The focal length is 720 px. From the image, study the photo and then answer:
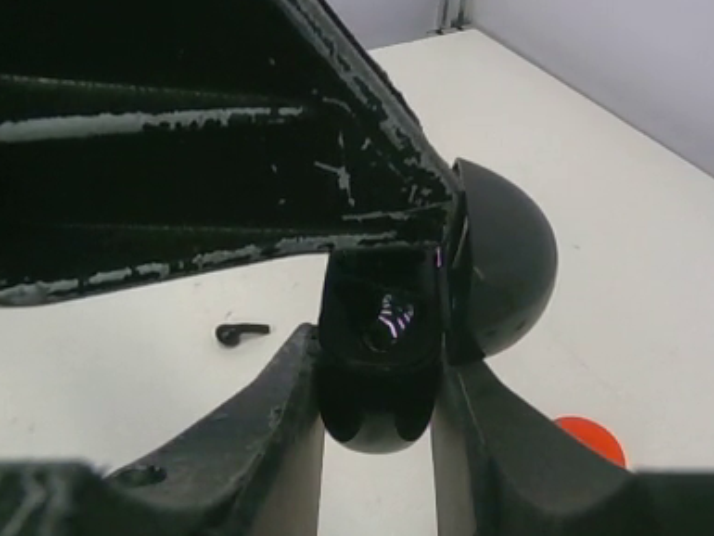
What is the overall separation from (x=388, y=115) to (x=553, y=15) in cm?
71.1

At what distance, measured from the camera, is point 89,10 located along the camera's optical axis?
0.086 m

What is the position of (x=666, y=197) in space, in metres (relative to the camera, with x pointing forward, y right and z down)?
(0.584, 0.256, -0.058)

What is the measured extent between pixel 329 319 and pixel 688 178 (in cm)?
56.9

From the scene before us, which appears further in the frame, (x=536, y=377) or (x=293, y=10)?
(x=536, y=377)

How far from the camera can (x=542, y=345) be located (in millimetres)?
452

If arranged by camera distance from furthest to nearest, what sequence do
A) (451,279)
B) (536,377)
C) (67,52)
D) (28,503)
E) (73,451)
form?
(536,377), (73,451), (451,279), (67,52), (28,503)

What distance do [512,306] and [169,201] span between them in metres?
0.054

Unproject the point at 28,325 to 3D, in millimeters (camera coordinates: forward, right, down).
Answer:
(448, -200, 35)

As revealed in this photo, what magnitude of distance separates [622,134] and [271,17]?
24.66 inches

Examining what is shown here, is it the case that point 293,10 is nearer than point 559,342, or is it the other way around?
point 293,10

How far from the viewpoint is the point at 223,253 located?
4.20 inches

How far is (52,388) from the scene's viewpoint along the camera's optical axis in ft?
1.354

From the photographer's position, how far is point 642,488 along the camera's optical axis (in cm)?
3.8

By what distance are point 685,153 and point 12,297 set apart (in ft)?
2.201

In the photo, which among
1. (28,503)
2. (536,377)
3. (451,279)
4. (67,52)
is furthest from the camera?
(536,377)

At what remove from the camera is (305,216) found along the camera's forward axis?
111 mm

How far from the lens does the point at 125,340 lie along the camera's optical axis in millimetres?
442

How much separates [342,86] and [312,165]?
0.041ft

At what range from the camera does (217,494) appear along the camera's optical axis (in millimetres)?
67

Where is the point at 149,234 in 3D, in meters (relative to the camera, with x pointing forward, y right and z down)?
(0.103, -0.029, -0.005)

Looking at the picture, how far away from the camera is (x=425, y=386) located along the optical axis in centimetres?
11.7
